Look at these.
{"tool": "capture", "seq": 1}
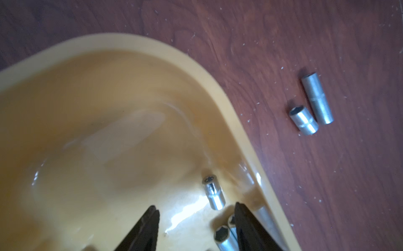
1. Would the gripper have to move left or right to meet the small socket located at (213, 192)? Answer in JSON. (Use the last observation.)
{"answer": "right"}
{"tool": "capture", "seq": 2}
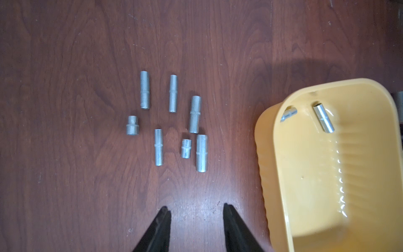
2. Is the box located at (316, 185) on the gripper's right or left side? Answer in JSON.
{"answer": "right"}
